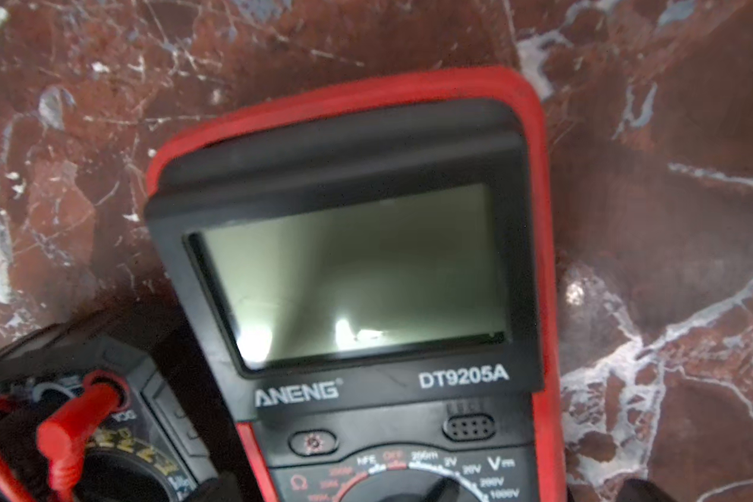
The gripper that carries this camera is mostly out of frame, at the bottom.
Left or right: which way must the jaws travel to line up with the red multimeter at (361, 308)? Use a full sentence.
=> From the hand's current position, the red multimeter at (361, 308) is to the left.
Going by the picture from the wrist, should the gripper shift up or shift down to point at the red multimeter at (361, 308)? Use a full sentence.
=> To line up on the red multimeter at (361, 308), the camera view shows the gripper should go up.
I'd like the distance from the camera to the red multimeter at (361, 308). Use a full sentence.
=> The estimated depth of the red multimeter at (361, 308) from the camera is 9.0 centimetres.
